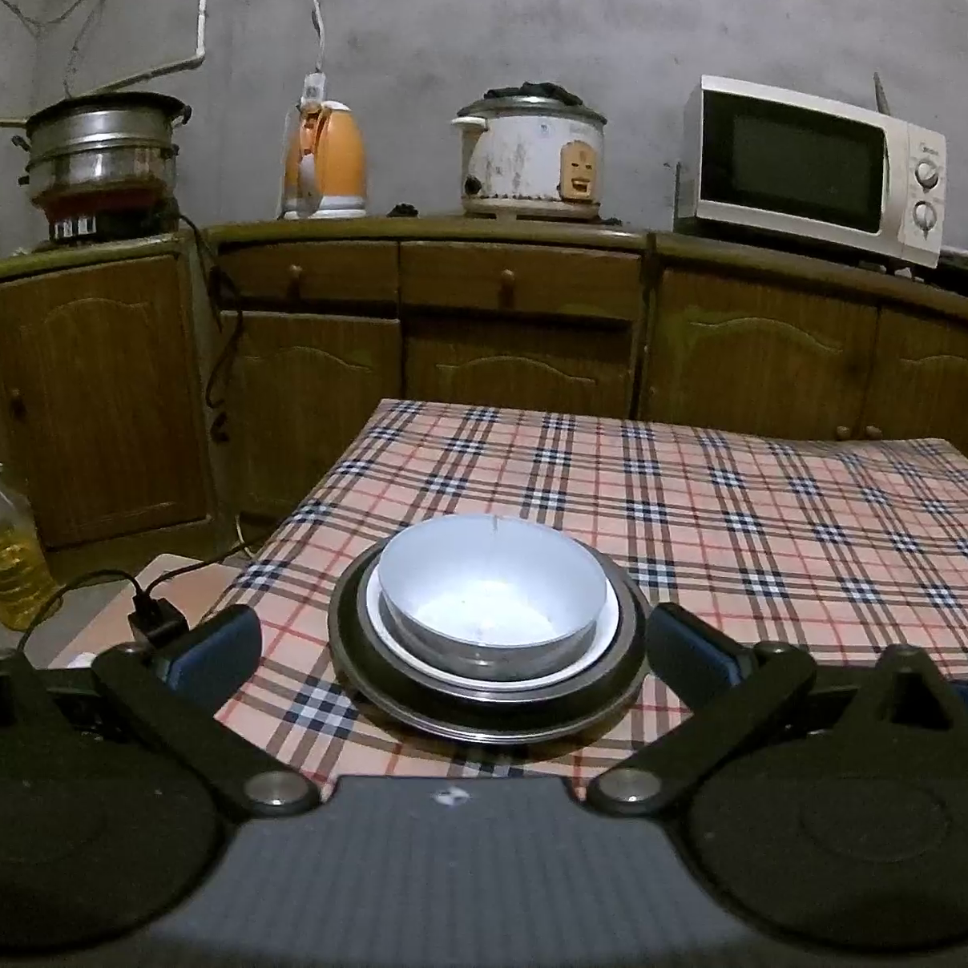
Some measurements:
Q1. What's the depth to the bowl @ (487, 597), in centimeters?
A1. 36.6cm.

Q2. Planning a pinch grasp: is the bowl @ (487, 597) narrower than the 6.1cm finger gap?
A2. No.

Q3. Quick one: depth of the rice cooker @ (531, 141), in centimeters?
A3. 88.9cm.

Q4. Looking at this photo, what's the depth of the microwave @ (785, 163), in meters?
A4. 0.741m.

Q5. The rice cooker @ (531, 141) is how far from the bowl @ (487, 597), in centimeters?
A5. 83.0cm.

